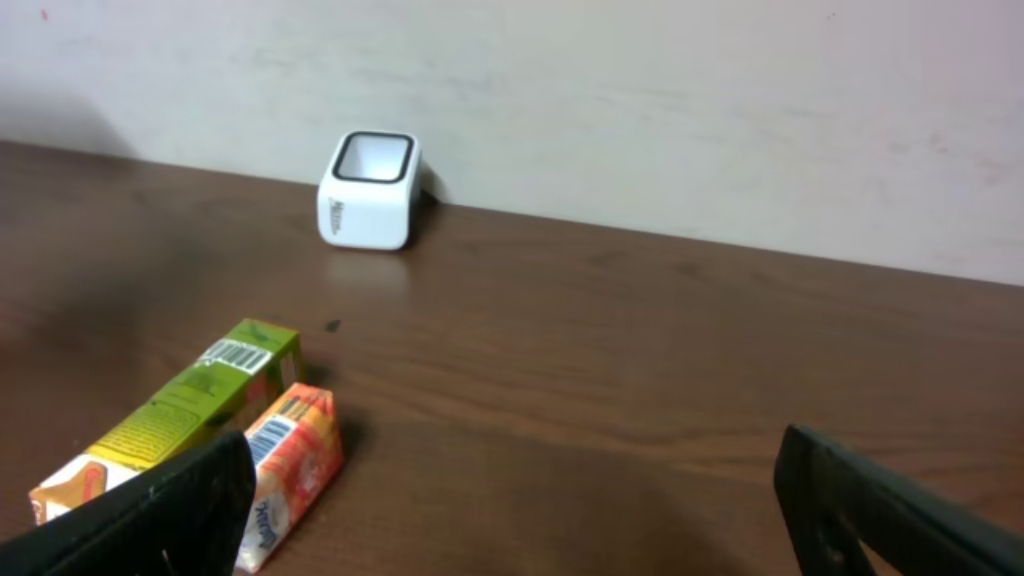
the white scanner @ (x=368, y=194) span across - 4 in
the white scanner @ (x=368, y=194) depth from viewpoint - 19 in
